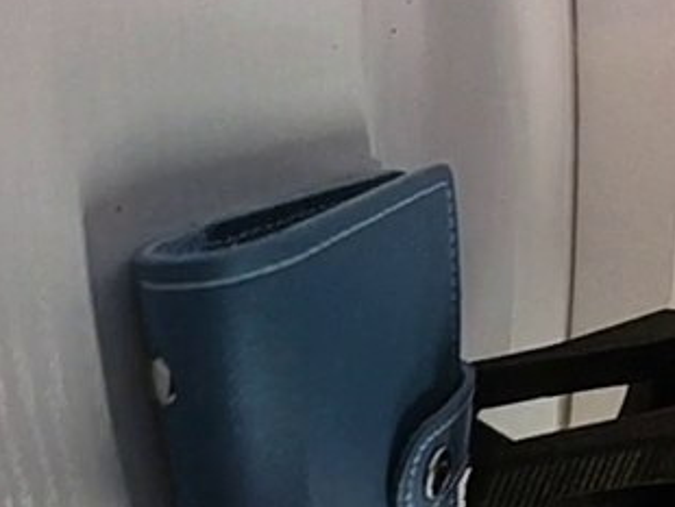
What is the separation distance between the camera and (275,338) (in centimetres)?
9.1

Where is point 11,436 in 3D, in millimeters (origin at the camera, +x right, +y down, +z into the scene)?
(-38, 21, 78)

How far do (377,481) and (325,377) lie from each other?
0.028 meters

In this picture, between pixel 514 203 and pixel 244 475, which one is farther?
pixel 514 203

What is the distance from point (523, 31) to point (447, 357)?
135 mm

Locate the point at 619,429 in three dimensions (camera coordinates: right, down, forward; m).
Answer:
(0.054, 0.033, 0.131)

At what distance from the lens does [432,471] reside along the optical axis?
0.130 meters

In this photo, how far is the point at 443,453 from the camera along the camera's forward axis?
13.3cm

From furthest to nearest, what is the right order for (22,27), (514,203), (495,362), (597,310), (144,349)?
(597,310) > (514,203) > (495,362) > (144,349) > (22,27)

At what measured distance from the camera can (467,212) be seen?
19.4 centimetres

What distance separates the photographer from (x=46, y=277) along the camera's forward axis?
0.269ft

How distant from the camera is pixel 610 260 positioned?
30.0 centimetres

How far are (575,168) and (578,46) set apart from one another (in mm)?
51

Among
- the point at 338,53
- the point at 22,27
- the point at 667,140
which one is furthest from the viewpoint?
the point at 667,140

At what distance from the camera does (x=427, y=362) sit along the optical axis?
0.424 feet

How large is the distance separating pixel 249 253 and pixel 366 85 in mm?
66

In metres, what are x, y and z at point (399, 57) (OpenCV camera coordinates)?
(0.013, -0.042, 0.155)

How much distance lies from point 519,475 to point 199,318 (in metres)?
0.075

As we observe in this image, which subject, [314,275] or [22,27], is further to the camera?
[314,275]

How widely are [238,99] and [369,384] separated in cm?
4.8

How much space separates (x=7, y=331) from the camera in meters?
0.077

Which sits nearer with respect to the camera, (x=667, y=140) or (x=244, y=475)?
(x=244, y=475)

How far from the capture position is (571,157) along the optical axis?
0.290 m
